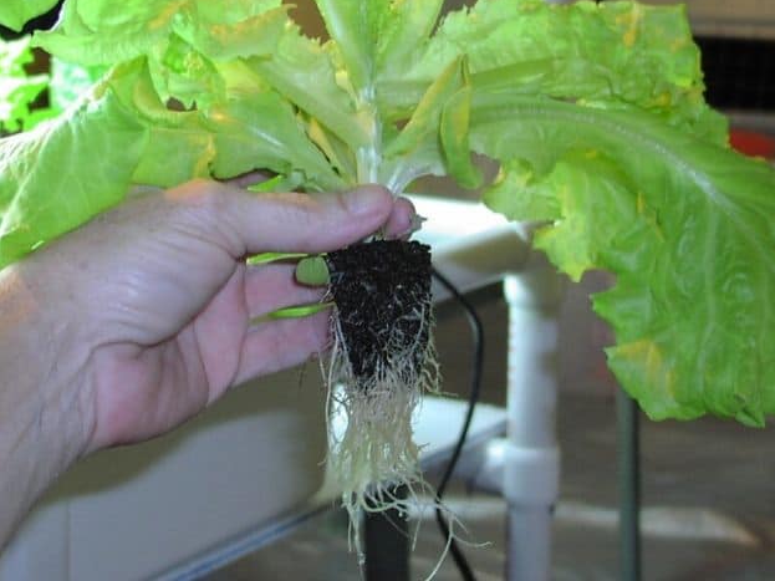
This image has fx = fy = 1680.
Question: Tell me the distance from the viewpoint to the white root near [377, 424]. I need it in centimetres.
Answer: 53.9 centimetres

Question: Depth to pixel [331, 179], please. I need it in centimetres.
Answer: 52.4 centimetres

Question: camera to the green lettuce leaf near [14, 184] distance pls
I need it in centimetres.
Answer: 46.9 centimetres

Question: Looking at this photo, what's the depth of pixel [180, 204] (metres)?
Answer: 0.485 metres

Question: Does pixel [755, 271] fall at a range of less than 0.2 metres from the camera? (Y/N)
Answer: N

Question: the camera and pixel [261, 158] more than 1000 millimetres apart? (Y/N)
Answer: N

